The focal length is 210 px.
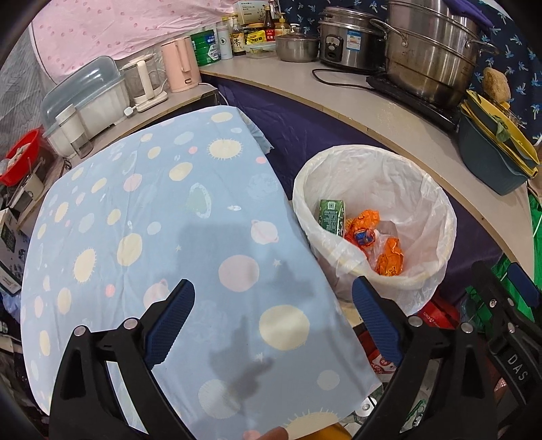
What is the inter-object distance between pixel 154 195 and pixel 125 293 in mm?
170

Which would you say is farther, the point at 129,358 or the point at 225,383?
the point at 225,383

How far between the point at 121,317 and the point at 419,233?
1.562ft

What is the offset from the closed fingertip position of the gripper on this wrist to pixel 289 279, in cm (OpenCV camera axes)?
(2.1, 3.5, 10.5)

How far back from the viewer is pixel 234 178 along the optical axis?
327 millimetres

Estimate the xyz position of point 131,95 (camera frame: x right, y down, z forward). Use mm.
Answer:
(-583, -515, 602)

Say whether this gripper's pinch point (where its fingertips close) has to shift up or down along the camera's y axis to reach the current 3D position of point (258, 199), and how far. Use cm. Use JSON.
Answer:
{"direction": "up", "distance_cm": 6.5}

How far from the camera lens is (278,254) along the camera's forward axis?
0.834ft

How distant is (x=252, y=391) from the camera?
6.32 inches

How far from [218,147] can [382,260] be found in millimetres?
373

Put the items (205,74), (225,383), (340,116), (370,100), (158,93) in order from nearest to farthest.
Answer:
(225,383)
(340,116)
(370,100)
(158,93)
(205,74)

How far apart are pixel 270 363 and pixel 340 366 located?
0.075 meters

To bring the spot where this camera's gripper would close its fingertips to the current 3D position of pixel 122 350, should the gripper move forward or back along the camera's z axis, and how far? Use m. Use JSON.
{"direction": "back", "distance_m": 0.082}

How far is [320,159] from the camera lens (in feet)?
1.011

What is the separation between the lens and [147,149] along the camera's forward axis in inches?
15.19

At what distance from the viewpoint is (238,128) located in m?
0.416

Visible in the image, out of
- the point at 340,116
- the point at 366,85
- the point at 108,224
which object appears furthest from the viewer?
the point at 366,85

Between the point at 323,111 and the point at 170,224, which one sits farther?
the point at 323,111

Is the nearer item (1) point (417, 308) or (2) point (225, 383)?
(2) point (225, 383)

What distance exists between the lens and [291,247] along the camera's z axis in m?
0.260

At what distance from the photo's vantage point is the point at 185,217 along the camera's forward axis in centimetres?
28.5

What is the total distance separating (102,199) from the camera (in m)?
0.317

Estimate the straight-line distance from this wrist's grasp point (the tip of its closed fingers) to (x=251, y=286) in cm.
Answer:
11.1

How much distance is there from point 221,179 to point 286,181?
0.569m

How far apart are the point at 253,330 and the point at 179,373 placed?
103 mm

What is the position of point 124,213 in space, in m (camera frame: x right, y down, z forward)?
(-0.254, -0.011, 0.295)

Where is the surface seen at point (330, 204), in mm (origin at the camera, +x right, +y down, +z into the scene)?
(104, -27, 364)
